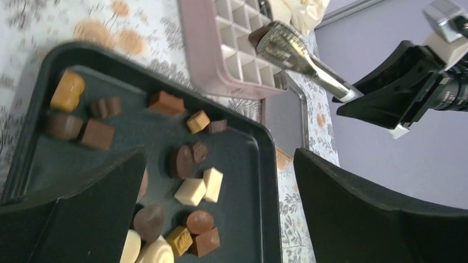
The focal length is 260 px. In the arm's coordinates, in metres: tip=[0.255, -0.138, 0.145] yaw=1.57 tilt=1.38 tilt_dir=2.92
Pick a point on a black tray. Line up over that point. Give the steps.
Black tray: pixel (49, 158)
Where the gripper would land: (103, 179)
Gap right in the image ≈ -0.046 m
Gap up in the image ≈ 0.009 m
Image right, in the arm's axes = (cos(yaw), sin(yaw)) = (cos(1.57), sin(1.57)) = (0.001, 1.000)
Image up, in the arm's axes = (-sin(yaw), cos(yaw)) = (-1.000, 0.001)
Move = gap right * image right + gap up * image up = -0.046 * (0.001, 1.000) + 0.009 * (-1.000, 0.001) = (-0.009, -0.046) m
New position = tip + move = (0.255, -0.138) + (-0.009, -0.046) = (0.246, -0.184) m
Length of the move = sqrt((-0.009)^2 + (-0.046)^2) = 0.047 m
Lined up to begin with (within 0.02 m)? 0.047 >= 0.02, so no
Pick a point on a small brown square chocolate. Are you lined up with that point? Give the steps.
Small brown square chocolate: pixel (96, 138)
Where the gripper would land: (103, 179)
Gap right in the image ≈ -0.021 m
Gap up in the image ≈ 0.028 m
Image right, in the arm's axes = (cos(yaw), sin(yaw)) = (cos(1.57), sin(1.57)) = (0.001, 1.000)
Image up, in the arm's axes = (-sin(yaw), cos(yaw)) = (-1.000, 0.001)
Move = gap right * image right + gap up * image up = -0.021 * (0.001, 1.000) + 0.028 * (-1.000, 0.001) = (-0.028, -0.021) m
New position = tip + move = (0.255, -0.138) + (-0.028, -0.021) = (0.227, -0.159) m
Length of the move = sqrt((-0.028)^2 + (-0.021)^2) = 0.035 m
Lined up (within 0.02 m)? 0.035 >= 0.02, so no
